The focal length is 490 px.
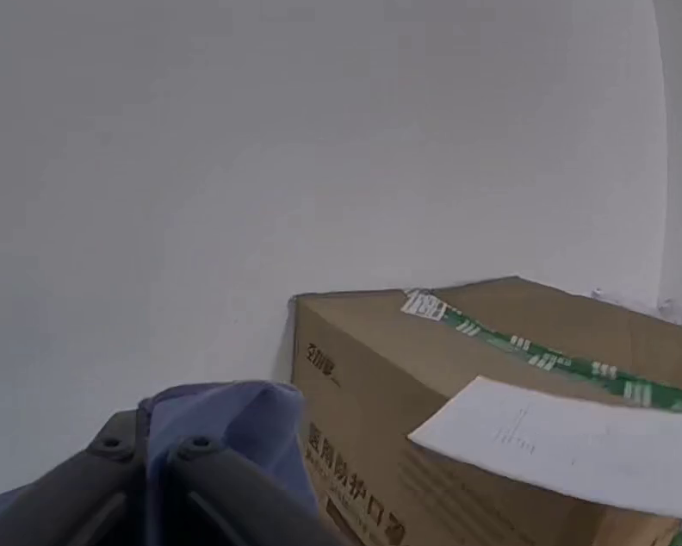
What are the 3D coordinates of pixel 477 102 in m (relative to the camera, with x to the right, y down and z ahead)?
(0.292, -0.324, 0.949)

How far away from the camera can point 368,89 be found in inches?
32.33

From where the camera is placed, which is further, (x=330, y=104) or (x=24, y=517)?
(x=330, y=104)

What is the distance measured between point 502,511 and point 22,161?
0.725 m

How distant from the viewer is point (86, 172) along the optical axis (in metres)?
0.622

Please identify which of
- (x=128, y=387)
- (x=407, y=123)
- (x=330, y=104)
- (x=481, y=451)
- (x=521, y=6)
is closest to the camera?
(x=481, y=451)

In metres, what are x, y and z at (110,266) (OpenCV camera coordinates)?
(-0.338, -0.006, 0.668)

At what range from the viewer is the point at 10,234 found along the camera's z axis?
0.583 metres

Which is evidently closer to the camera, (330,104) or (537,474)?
(537,474)

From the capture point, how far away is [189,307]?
744 mm

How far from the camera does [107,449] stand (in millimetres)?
83

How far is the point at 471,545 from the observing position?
17.62 inches

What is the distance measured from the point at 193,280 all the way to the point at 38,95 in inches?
14.61

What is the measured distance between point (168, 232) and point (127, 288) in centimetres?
10.6

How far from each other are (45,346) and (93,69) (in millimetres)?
434

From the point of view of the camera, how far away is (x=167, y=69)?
0.650 m

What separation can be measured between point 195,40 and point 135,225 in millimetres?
302

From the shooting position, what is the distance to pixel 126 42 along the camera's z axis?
611 millimetres

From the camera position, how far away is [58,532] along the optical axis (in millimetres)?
59

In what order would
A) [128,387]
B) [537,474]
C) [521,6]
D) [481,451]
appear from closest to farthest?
[537,474], [481,451], [128,387], [521,6]

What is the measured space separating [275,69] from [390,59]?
22.6 cm

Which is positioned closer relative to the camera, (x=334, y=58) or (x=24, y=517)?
(x=24, y=517)

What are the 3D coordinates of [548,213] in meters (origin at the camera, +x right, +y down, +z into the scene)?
(0.493, -0.121, 1.110)
